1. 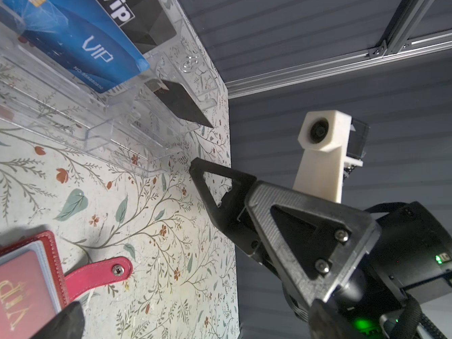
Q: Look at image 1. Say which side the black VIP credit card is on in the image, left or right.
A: left
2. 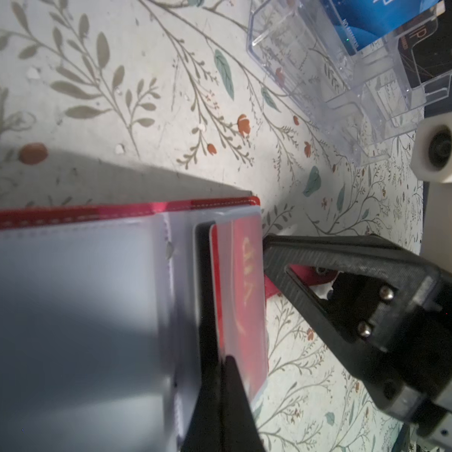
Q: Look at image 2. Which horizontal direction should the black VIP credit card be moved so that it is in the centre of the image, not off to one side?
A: left
